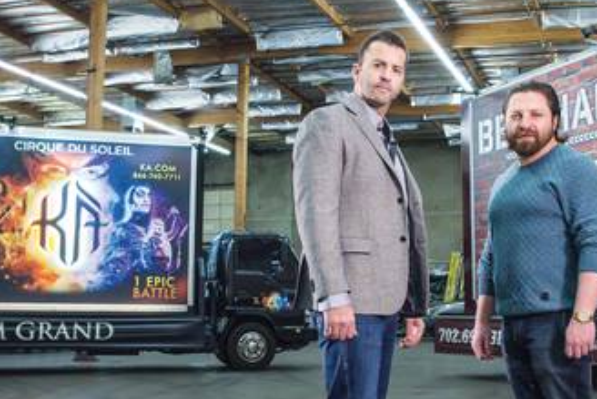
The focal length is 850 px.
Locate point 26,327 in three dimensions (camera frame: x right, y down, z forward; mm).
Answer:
(-3324, 1579, 10924)

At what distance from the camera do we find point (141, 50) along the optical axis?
18.2m

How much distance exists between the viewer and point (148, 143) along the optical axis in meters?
11.6

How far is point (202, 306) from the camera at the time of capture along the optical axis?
11.4m

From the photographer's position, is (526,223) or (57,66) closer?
(526,223)

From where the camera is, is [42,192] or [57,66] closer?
[42,192]

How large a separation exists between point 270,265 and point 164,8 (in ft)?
20.8

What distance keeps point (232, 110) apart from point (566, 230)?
69.5 feet

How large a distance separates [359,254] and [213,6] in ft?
44.2

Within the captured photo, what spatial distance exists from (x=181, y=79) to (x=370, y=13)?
5733mm

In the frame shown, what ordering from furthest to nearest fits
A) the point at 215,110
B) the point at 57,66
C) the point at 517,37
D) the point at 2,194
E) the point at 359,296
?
the point at 215,110
the point at 57,66
the point at 517,37
the point at 2,194
the point at 359,296

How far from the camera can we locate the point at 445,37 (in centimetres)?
1607

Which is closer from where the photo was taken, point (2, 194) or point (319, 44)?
point (2, 194)

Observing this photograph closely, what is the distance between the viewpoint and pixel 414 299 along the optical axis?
2.90 metres

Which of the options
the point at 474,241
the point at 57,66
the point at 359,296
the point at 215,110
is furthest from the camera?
the point at 215,110

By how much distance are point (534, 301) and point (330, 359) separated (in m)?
0.72

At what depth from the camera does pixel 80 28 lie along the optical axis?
17.3 metres

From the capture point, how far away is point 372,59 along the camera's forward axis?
2851 mm

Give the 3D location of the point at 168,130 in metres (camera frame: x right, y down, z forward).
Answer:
(-3.56, -1.92, 24.24)

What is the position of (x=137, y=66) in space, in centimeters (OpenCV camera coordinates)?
(-342, -286, 1887)

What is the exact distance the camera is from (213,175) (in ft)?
97.0

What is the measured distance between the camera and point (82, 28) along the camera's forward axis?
17.3 meters

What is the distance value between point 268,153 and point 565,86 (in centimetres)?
2101
